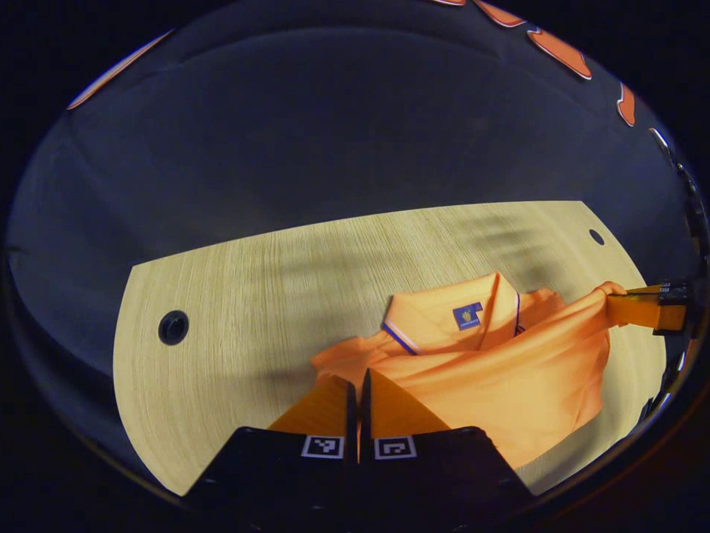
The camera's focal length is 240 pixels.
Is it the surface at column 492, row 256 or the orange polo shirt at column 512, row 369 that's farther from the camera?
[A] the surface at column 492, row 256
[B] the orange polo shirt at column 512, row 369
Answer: [A] the surface at column 492, row 256
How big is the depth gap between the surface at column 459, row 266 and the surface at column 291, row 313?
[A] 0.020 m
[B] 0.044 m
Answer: [B] 0.044 m
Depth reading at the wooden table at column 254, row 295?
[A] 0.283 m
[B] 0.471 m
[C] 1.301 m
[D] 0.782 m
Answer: [A] 0.283 m
